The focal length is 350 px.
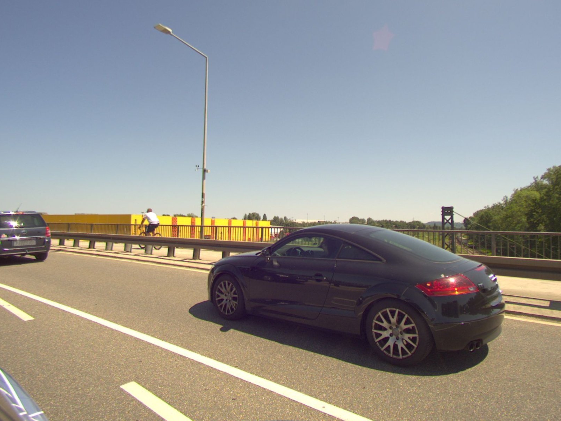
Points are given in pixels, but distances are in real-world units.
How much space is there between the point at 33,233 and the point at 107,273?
317cm

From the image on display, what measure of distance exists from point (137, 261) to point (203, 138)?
6.40m

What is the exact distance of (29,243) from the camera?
10.2 m

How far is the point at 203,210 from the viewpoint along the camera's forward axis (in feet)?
50.6

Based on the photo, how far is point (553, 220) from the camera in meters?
72.1

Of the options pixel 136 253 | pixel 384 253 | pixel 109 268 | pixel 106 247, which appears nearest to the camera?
pixel 384 253

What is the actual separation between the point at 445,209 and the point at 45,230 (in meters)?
13.0

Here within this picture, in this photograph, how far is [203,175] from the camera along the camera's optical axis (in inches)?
610

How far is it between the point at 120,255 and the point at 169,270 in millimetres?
4042

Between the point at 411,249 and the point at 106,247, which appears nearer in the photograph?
the point at 411,249

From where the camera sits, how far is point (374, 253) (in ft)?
13.2

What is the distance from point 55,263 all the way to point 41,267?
1.17 metres

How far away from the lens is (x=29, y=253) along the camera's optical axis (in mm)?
10310

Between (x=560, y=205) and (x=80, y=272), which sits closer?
(x=80, y=272)

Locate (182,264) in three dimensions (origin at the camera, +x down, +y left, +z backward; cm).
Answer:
(154, 292, -1043)

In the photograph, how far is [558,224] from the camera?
69903 mm

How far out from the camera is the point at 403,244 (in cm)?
346

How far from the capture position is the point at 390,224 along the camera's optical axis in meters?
4.49

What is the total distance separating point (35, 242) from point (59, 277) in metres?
2.59

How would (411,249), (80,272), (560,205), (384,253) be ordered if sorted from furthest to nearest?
(560,205) → (80,272) → (384,253) → (411,249)

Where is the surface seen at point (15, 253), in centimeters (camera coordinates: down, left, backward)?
(118, 751, -1003)

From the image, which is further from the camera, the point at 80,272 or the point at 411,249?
the point at 80,272

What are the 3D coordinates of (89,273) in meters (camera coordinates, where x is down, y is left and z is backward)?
(1.59, 4.92, -9.12)
